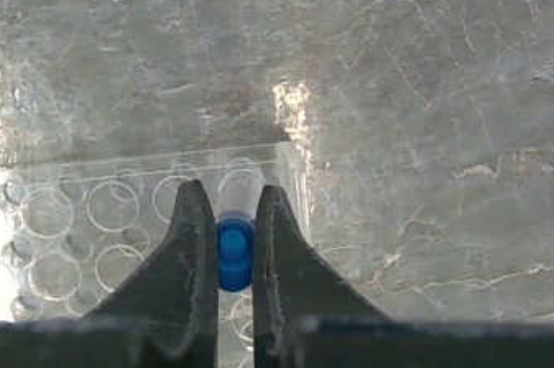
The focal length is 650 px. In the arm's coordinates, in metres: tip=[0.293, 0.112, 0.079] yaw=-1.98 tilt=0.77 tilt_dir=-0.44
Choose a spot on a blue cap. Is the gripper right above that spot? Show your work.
Blue cap: at (237, 229)
Going straight down, the gripper lands at: (235, 153)
Error right in the image ~ -0.001 m
Error up in the image ~ 0.003 m
Image right, in the arm's axes = (cos(yaw), sin(yaw)) = (cos(-1.98), sin(-1.98)) = (-0.398, -0.917)
Image up, in the arm's axes = (-sin(yaw), cos(yaw)) = (0.917, -0.398)
Move = error right * image right + error up * image up = -0.001 * (-0.398, -0.917) + 0.003 * (0.917, -0.398) = (0.003, 0.000) m
Goal = tip + move = (0.293, 0.112) + (0.003, 0.000) = (0.296, 0.112) m
Distance to move = sqrt(0.003**2 + 0.000**2) = 0.003 m
Lined up (within 0.02 m)? 0.003 < 0.02, so yes
